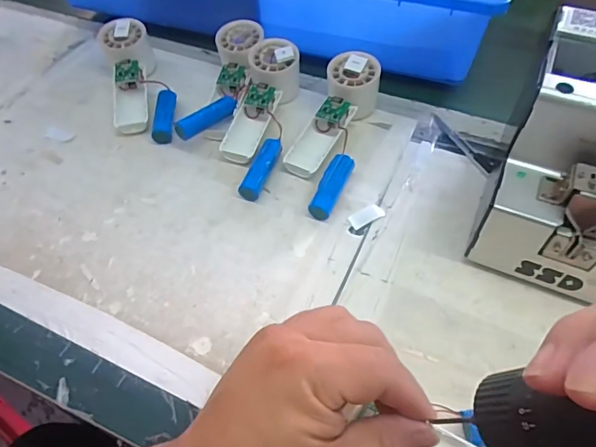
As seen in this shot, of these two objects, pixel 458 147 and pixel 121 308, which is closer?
pixel 121 308

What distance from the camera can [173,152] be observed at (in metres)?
0.487

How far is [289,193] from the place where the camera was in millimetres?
450

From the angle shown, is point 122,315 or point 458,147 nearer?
point 122,315

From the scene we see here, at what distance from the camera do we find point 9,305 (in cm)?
38.6

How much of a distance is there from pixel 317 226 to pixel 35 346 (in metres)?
0.257

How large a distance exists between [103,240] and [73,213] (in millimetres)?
50

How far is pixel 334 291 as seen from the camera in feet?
1.264

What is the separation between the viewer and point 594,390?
0.117 metres

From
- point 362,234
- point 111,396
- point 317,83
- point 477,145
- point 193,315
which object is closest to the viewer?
point 111,396

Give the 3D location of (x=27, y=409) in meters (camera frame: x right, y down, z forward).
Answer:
(-0.609, 0.419, 1.008)

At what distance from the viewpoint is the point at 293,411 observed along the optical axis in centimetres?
18.7

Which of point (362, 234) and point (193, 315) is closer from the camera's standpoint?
point (193, 315)

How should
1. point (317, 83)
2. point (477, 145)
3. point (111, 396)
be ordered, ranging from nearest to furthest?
1. point (111, 396)
2. point (477, 145)
3. point (317, 83)

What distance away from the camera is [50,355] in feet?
1.165

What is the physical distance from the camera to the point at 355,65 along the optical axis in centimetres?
48.2

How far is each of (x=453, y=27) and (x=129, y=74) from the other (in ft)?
1.209

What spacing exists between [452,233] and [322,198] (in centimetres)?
12.4

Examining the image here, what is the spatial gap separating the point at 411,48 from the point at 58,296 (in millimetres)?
458

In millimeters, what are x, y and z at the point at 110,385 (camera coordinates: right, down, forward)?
(-143, 123, 341)

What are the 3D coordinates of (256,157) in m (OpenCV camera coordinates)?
(-0.042, -0.067, 0.459)

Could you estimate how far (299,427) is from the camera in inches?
7.33

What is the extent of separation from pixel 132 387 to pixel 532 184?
0.343 m
